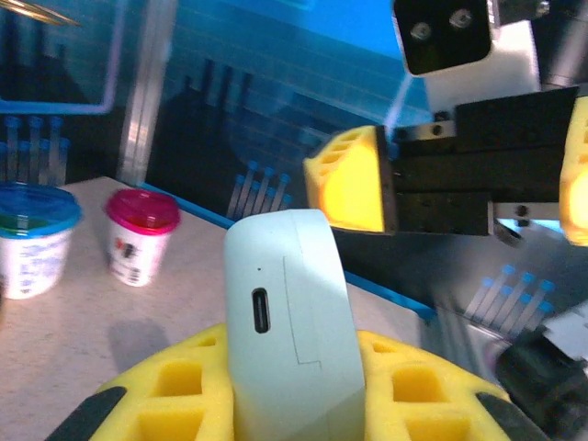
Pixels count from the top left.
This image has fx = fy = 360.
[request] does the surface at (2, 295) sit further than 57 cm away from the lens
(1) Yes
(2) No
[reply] 2
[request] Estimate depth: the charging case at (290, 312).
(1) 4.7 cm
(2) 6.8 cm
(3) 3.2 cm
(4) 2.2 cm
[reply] 2
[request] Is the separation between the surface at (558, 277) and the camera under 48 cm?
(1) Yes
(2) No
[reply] 2
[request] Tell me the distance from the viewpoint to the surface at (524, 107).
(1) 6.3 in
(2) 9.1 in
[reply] 1
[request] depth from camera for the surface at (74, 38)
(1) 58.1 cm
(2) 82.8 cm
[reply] 1
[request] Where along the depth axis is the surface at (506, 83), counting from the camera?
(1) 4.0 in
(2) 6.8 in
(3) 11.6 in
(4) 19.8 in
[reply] 2
